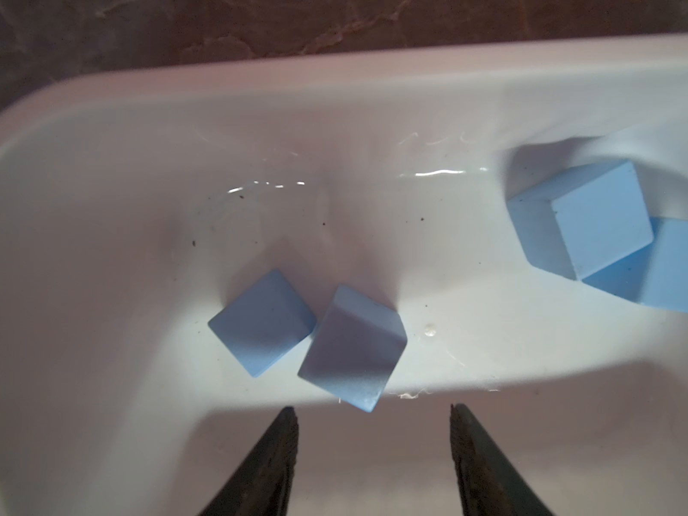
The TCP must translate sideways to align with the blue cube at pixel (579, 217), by 7 cm right.
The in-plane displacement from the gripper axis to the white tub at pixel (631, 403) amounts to 12 cm right and 4 cm down.
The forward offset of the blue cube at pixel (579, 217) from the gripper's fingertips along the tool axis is 3 cm.
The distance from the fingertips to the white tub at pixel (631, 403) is 13 cm.
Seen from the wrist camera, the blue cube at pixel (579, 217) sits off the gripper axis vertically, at 5 cm up.
